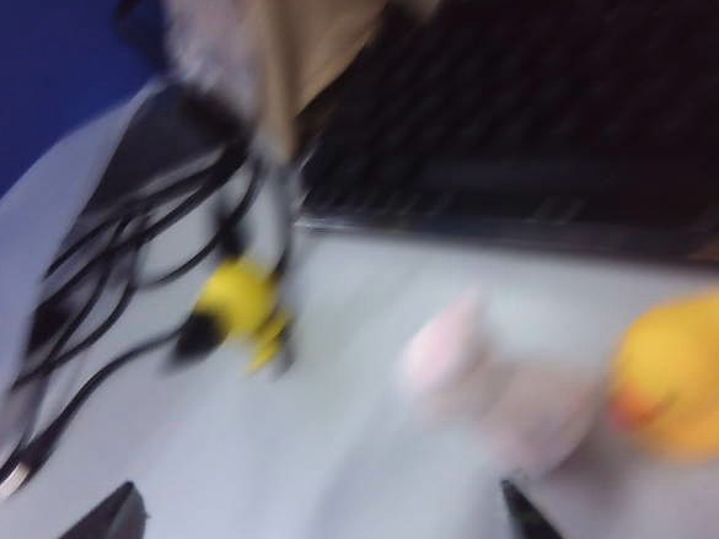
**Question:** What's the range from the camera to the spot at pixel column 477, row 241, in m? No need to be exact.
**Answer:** The depth of the spot at pixel column 477, row 241 is 0.24 m.

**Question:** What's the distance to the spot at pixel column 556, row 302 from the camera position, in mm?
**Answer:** The camera is separated from the spot at pixel column 556, row 302 by 214 mm.

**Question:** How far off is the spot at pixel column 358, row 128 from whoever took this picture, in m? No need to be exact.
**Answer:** The estimated depth of the spot at pixel column 358, row 128 from the camera is 0.28 m.

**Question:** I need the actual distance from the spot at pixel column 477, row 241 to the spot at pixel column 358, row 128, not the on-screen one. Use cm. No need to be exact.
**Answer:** Measured in 3D, the distance from the spot at pixel column 477, row 241 to the spot at pixel column 358, row 128 is 9 cm.

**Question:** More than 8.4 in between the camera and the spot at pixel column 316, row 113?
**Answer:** yes

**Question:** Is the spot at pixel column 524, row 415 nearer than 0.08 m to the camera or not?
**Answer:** no

